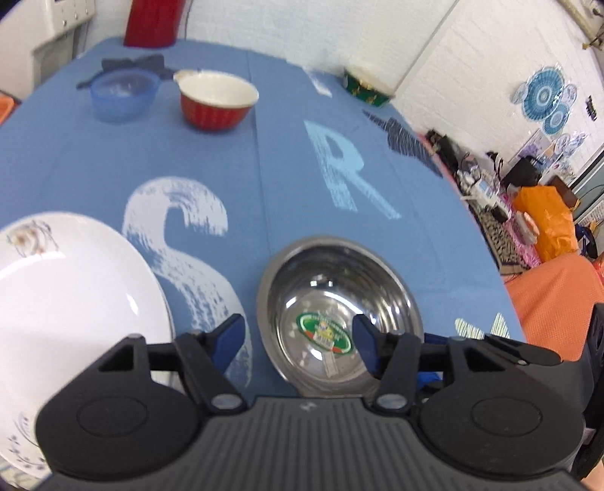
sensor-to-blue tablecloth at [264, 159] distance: 34.4 cm
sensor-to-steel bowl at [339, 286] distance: 26.3 cm
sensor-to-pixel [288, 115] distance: 44.3 cm
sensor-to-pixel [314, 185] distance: 35.5 cm
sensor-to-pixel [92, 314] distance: 15.6 cm
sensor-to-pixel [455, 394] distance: 5.7 cm
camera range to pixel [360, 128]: 53.5 cm
